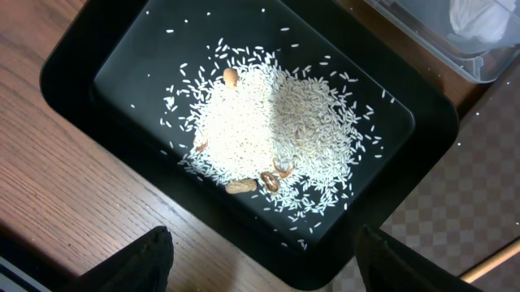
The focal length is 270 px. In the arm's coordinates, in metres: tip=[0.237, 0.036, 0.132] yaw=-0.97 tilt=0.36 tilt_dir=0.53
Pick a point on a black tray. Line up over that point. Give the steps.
Black tray: at (116, 48)
Going straight down, the gripper lands at: (257, 168)
Error right in the picture ~ -0.121 m
Error up in the picture ~ 0.103 m
Picture right, in the arm's axes = (cos(yaw), sin(yaw)) = (cos(-0.97), sin(-0.97)) = (0.565, -0.825)
Picture up, in the arm's axes = (-sin(yaw), cos(yaw)) = (0.825, 0.565)
Move = error right * picture right + error up * picture up = -0.121 * (0.565, -0.825) + 0.103 * (0.825, 0.565) = (0.017, 0.158) m
Goal = tip + move = (0.237, 0.036) + (0.017, 0.158) = (0.254, 0.194) m
Length of the move = sqrt(0.017**2 + 0.158**2) = 0.159 m
Lined up to begin with (within 0.02 m)? 0.159 >= 0.02, so no
